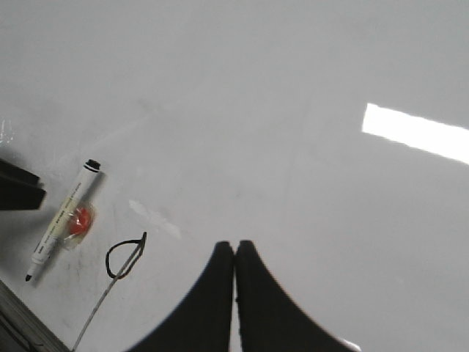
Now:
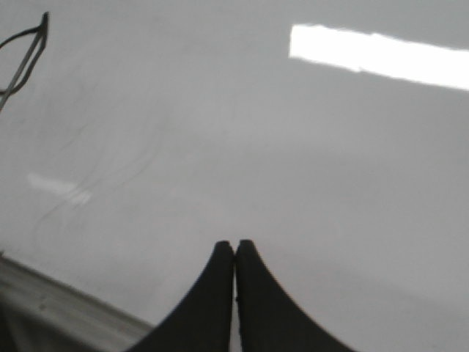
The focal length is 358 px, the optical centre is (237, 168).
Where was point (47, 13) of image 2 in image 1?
[146, 232]
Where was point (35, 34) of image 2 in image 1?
[137, 245]
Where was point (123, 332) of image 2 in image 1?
out of view
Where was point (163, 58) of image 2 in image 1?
hidden
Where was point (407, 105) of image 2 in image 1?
out of view
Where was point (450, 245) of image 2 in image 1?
out of view
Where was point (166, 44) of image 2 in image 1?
hidden
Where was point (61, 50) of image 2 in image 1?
[150, 259]
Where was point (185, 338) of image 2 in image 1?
on the gripper
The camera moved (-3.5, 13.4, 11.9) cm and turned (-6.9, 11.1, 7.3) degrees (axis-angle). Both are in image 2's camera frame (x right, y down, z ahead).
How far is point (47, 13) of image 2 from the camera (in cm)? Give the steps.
Match in image 1: (146, 232)
Lens distortion: small
Corrected for the turn = (146, 232) rotated by (6.9, -11.1, -7.3) degrees = (77, 207)
Parallax in y = 207 - 13 = 194 px
Pixels from centre = 207 - 168 = 39 px
Depth = (focal length · move down - pixels from centre · move ahead) / parallax = (358 · 13.4 - 39 · 11.9) / 194 = (4797.2 - 464.1) / 194 = 4333.1 / 194 = 22.3 cm
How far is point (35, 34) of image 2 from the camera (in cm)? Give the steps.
Match in image 1: (137, 245)
Lens distortion: small
Corrected for the turn = (137, 245) rotated by (6.9, -11.1, -7.3) degrees = (69, 222)
Parallax in y = 222 - 34 = 188 px
Pixels from centre = 222 - 168 = 54 px
Depth = (focal length · move down - pixels from centre · move ahead) / parallax = (358 · 13.4 - 54 · 11.9) / 188 = (4797.2 - 642.6) / 188 = 4154.6 / 188 = 22.1 cm
